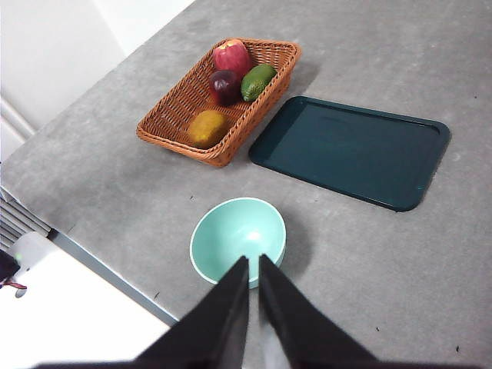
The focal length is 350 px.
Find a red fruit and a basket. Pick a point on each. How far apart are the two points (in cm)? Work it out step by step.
Red fruit: at (231, 57), depth ≈ 63.7 cm
Basket: at (164, 124), depth ≈ 62.3 cm
Offset across the image ≈ 17.4 cm
Depth offset = 63.7 − 62.3 = 1.4 cm
Straight-line distance = √(offset across the image² + depth offset²) = √(17.4² + 1.4²) = 17.5 cm
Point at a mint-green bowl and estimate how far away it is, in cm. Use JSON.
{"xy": [244, 226], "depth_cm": 45.7}
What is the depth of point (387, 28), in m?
0.687
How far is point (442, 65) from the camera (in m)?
0.581
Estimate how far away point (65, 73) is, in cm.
141.7
